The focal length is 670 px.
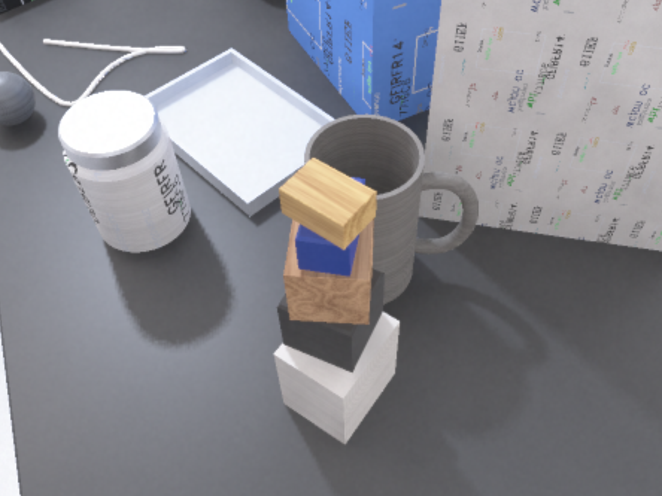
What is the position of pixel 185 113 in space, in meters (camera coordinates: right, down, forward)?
(-0.120, -0.111, 0.556)

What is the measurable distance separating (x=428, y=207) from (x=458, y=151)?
0.201 feet

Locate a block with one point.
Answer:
[328,203]

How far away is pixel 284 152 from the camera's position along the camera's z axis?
525 mm

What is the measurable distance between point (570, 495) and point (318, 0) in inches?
15.71

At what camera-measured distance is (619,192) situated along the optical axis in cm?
42.4

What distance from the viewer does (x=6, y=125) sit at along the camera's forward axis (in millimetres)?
557

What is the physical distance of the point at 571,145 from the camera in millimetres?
401

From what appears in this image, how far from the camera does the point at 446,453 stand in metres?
0.381

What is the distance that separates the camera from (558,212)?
45.0cm

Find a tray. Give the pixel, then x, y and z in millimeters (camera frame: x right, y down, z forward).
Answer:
[237, 127], at (-75, -98, 544)

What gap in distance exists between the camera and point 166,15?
64.6cm

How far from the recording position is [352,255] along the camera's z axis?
28.4 centimetres

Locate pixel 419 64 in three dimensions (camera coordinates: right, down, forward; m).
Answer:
(0.069, -0.142, 0.510)
